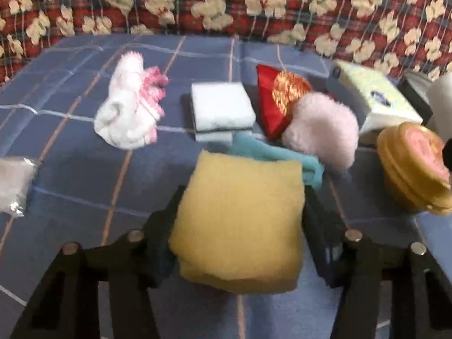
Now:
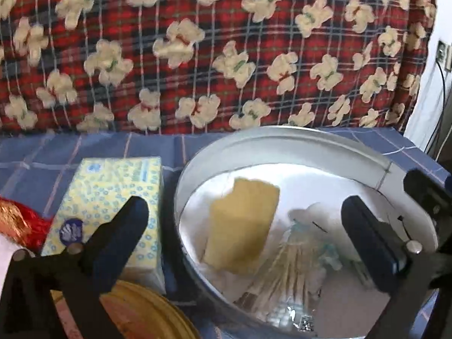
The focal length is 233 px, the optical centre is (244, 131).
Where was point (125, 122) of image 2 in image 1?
[310, 44]
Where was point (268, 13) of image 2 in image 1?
[414, 0]
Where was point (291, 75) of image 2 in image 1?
[415, 44]
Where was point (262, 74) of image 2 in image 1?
[401, 38]
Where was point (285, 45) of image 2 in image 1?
[417, 23]
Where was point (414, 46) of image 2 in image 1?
out of view
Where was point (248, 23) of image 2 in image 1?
[404, 3]
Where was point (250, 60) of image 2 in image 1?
[397, 26]
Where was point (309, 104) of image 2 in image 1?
[418, 66]
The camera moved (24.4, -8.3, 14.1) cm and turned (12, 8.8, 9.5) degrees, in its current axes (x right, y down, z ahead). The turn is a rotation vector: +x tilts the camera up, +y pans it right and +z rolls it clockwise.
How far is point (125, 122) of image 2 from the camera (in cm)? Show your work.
Same point in image 1: (310, 44)
Lens distortion: too large to triangulate
Estimated depth ≈ 35.2 cm
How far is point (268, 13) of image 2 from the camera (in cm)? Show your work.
Same point in image 1: (414, 0)
Lens distortion: too large to triangulate
Estimated depth ≈ 34.0 cm
